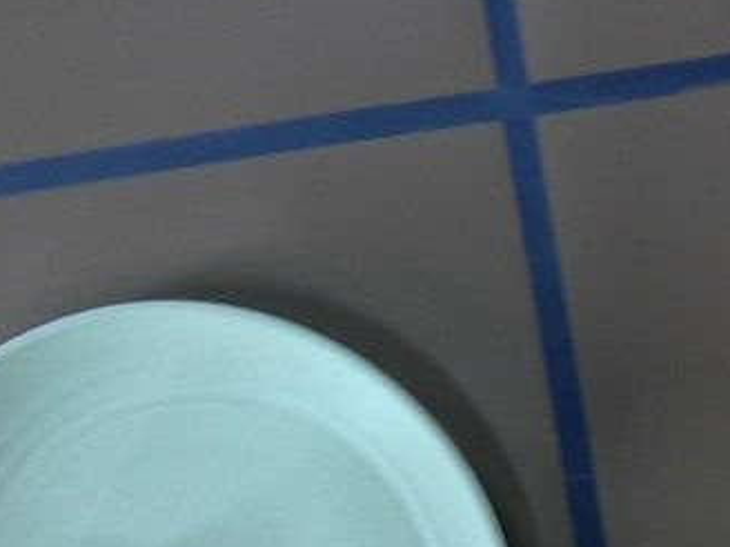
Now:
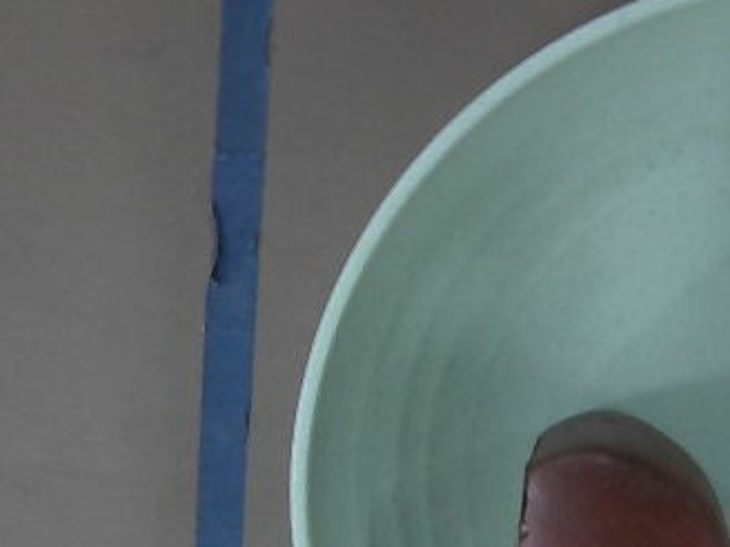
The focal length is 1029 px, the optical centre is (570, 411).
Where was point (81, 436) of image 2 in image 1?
out of view
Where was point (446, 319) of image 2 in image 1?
out of view
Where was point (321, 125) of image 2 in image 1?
out of view
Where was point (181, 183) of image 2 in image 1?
out of view
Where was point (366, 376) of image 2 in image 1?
out of view
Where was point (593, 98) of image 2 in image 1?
out of view
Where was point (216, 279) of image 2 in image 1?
out of view
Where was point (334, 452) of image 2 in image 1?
out of view
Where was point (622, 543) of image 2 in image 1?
out of view
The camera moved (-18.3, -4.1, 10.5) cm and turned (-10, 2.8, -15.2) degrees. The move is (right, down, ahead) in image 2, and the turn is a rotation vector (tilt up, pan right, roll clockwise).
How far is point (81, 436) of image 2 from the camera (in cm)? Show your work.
Same point in image 1: out of view, so can't triangulate
Depth ≈ 21.9 cm
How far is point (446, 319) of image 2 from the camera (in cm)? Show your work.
Same point in image 1: out of view, so can't triangulate
Depth ≈ 20.5 cm
